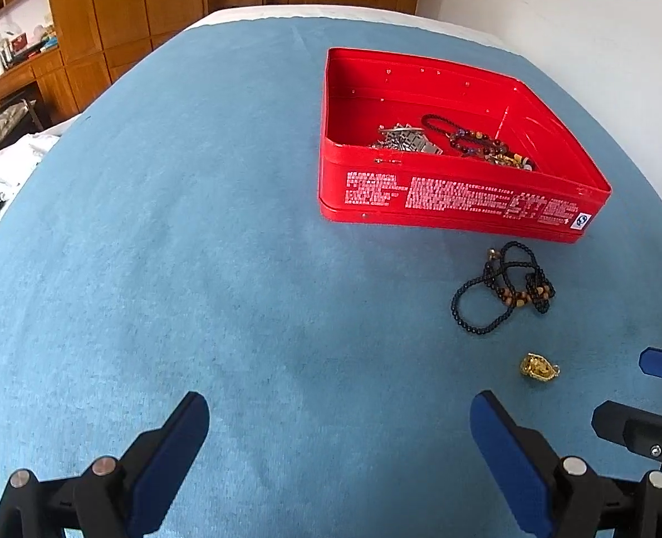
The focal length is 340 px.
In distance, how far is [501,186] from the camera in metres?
0.218

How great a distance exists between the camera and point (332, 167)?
21.6 centimetres

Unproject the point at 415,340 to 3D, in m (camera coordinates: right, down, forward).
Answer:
(0.050, 0.042, 0.196)

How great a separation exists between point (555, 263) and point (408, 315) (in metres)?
0.151

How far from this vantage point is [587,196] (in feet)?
0.705

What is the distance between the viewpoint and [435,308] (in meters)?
0.211

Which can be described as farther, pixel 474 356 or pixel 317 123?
pixel 317 123

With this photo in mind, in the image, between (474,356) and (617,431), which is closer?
(617,431)

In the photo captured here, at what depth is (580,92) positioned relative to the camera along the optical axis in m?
0.602

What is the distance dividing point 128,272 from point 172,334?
0.068 meters

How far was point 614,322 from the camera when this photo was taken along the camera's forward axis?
212 millimetres

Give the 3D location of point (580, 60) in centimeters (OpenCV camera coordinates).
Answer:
(62.4, -56.1, 57.7)

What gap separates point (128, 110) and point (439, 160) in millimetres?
420

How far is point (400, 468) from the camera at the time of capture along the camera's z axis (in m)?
0.150

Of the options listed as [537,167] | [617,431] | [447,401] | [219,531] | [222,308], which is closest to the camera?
[617,431]

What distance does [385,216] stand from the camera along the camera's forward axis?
0.811 feet

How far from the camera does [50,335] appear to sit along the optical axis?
0.180 meters

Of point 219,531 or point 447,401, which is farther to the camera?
point 447,401

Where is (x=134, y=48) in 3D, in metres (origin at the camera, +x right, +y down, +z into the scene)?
(-1.210, -1.415, 1.537)

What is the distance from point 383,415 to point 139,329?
15.6cm

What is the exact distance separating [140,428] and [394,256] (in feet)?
0.641

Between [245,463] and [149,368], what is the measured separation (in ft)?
0.261

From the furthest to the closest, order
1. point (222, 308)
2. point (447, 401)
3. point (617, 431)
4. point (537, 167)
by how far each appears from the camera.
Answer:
1. point (537, 167)
2. point (222, 308)
3. point (447, 401)
4. point (617, 431)
